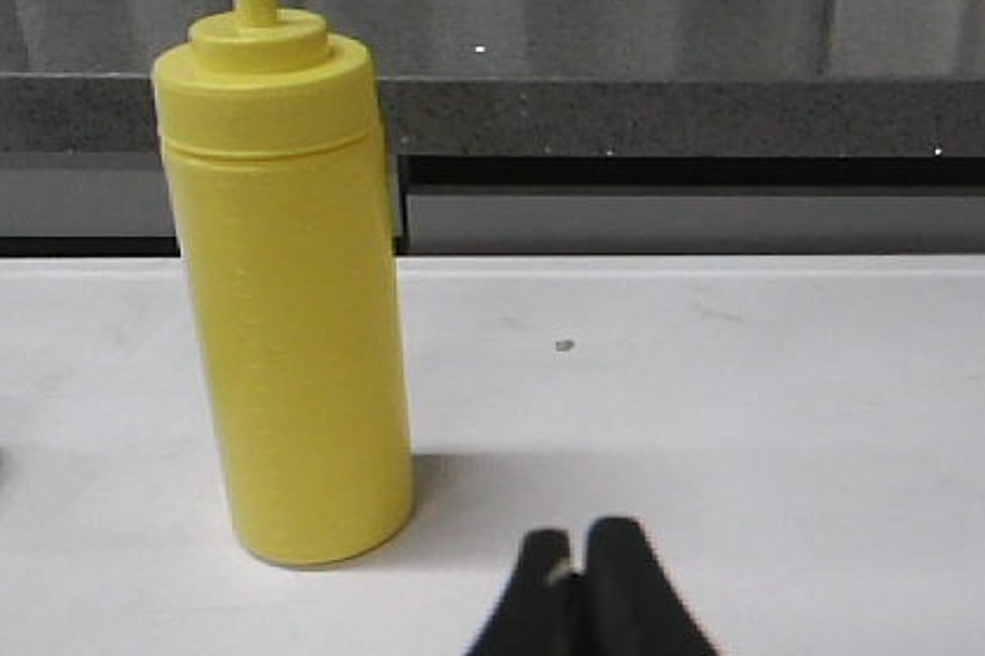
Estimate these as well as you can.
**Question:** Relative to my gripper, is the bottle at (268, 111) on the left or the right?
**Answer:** left

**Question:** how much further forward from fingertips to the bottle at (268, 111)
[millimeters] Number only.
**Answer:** 208

